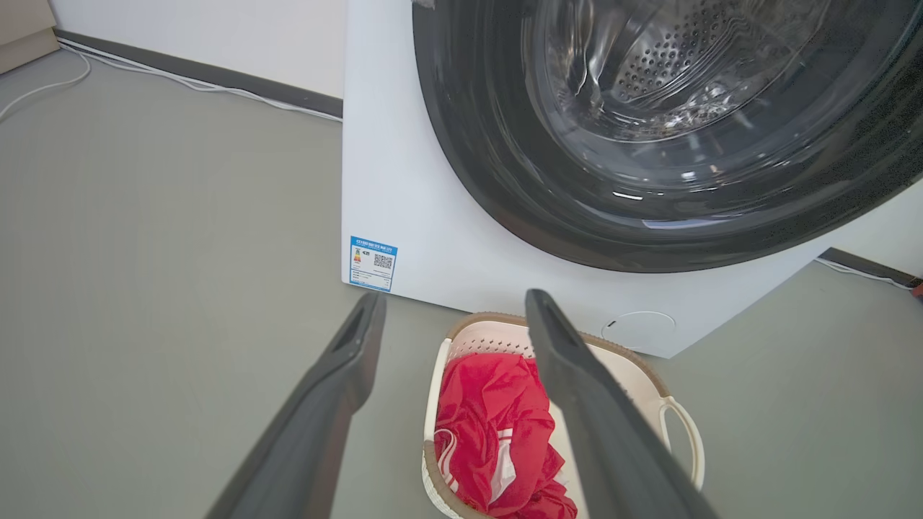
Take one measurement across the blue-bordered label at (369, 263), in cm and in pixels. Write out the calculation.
Real span: about 7.5 cm
Edges: (349, 260), (394, 268)
Span in the image = sqrt((394 - 349)^2 + (268 - 260)^2) = 46 px
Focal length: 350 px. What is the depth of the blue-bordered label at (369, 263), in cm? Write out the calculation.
Distance = focal length * real span / span in the image = 350 * 7.5 / 46 = 57.1 cm
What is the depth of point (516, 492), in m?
0.392
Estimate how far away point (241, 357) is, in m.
0.486
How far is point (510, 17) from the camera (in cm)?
30.8
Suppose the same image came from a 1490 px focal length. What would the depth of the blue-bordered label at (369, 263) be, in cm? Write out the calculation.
Distance = focal length * real span / span in the image = 1490 * 7.5 / 46 = 242.9 cm
